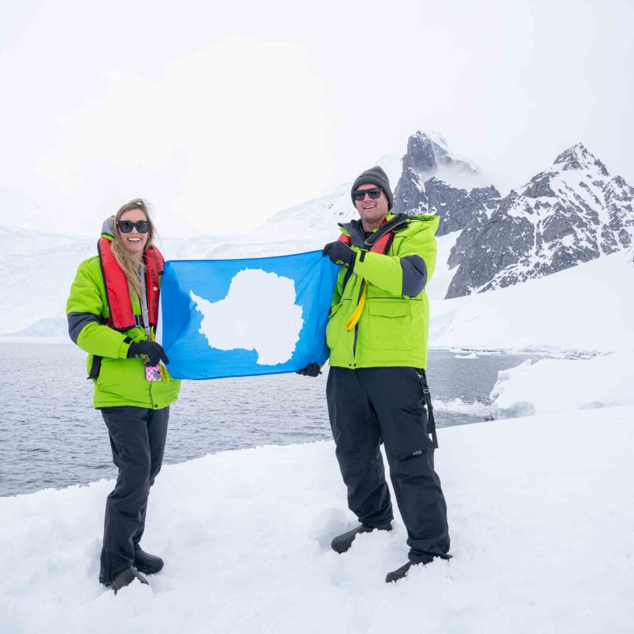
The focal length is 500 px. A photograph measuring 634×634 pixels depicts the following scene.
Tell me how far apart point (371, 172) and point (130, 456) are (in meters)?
2.45

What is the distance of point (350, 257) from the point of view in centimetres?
314

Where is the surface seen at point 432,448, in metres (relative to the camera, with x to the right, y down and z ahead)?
(0.71, 0.81, 3.09)

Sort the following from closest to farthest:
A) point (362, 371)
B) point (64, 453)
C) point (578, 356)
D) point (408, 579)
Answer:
1. point (408, 579)
2. point (362, 371)
3. point (64, 453)
4. point (578, 356)

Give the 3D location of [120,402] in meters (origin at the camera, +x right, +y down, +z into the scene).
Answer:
(-1.18, 0.51, 3.02)

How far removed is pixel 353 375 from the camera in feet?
10.8

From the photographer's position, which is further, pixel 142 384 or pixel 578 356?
pixel 578 356

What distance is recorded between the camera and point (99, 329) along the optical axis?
2.93 metres

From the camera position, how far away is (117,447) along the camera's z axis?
10.0 feet

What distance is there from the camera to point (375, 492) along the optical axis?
11.4 ft

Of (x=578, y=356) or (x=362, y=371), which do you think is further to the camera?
(x=578, y=356)

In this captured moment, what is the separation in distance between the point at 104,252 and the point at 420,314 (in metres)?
2.02

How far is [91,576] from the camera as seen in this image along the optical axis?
2.99 meters

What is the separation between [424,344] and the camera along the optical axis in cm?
327

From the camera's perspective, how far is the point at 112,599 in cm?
265

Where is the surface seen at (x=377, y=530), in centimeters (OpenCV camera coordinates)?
(41, 145, 342)

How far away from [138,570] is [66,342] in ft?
220

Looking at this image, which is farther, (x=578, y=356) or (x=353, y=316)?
(x=578, y=356)

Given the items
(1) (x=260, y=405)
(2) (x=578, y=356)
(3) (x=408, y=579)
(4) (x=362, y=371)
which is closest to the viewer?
(3) (x=408, y=579)

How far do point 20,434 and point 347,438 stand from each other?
49.4 feet

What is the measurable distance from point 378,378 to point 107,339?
163 cm

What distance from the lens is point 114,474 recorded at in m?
11.3

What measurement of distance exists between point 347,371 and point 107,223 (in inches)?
72.9
